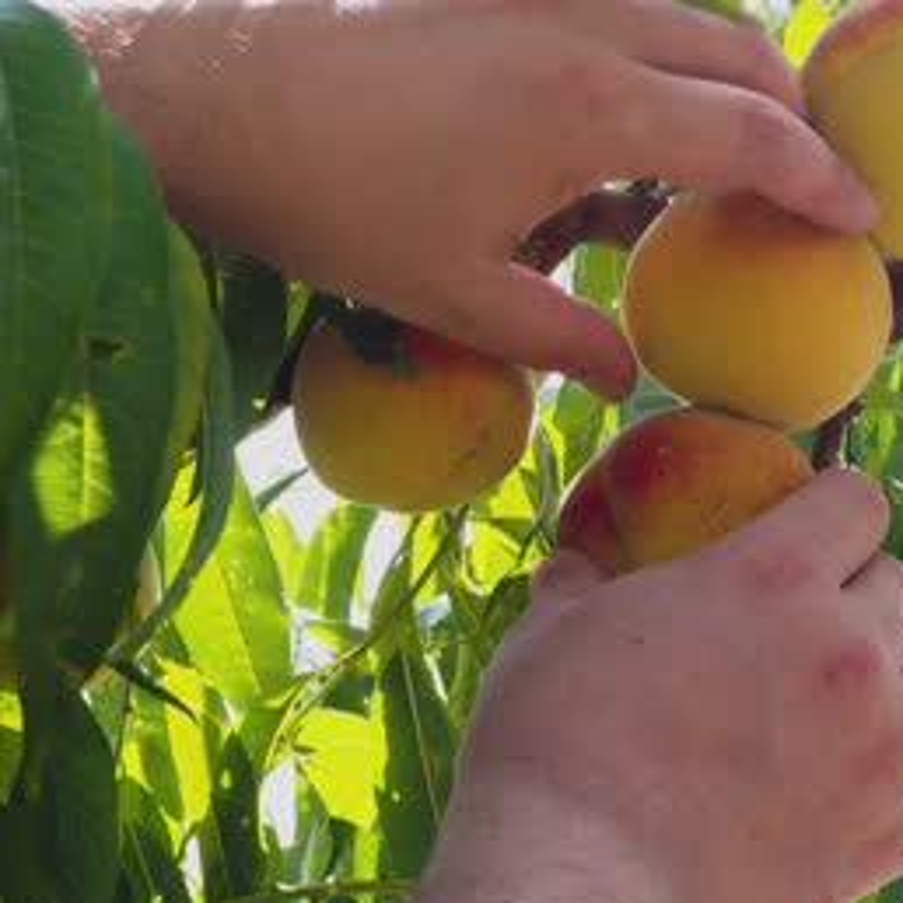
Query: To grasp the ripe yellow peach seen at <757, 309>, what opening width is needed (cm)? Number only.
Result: 7.1
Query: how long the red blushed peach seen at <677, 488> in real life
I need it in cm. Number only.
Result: 6.8
